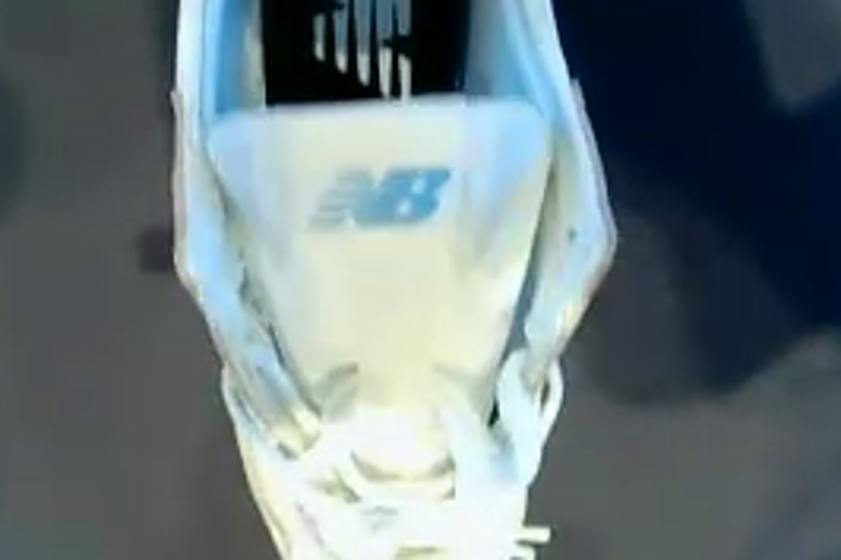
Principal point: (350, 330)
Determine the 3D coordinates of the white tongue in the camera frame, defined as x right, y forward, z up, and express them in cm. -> (0.8, 12.9, 2.4)
